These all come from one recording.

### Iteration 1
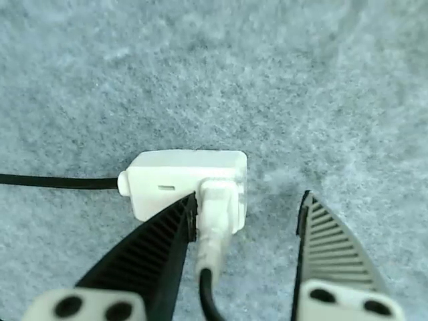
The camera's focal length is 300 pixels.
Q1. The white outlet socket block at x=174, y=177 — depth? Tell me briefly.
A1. 0.126 m, roughly.

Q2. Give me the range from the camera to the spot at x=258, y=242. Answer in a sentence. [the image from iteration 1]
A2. The camera is 0.143 m from the spot at x=258, y=242.

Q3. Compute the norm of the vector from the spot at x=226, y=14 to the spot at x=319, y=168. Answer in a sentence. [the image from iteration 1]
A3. It comes to 0.064 m.


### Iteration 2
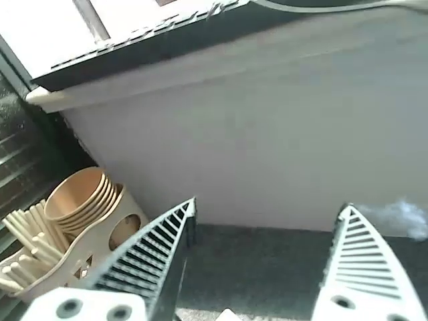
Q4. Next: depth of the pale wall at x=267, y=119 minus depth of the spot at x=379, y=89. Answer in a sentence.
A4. I'd say 0.063 m.

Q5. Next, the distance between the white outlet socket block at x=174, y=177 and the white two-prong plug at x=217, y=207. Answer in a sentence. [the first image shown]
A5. I get 0.023 m.

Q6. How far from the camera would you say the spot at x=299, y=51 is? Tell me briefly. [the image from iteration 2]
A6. Approximately 0.258 m.

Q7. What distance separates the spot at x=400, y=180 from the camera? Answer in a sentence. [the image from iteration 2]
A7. The depth is 0.308 m.

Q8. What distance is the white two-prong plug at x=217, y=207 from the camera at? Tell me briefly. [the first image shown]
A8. Roughly 0.116 m.

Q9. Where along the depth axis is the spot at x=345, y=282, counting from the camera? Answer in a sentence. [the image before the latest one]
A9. The spot at x=345, y=282 sits about 0.079 m away.

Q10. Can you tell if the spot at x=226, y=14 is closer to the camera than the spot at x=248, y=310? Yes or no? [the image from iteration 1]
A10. yes

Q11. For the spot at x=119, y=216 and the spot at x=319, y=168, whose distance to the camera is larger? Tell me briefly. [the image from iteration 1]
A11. Probably the spot at x=119, y=216.

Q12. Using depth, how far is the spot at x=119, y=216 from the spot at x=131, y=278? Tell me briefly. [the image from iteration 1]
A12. Estimated: 0.071 m.

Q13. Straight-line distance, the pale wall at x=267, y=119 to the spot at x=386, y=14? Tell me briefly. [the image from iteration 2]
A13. Just about 0.142 m.

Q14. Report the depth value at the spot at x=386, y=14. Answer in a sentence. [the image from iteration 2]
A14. That's 0.217 m.

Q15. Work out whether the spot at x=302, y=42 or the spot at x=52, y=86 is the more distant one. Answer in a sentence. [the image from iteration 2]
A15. The spot at x=52, y=86 sits farther back.

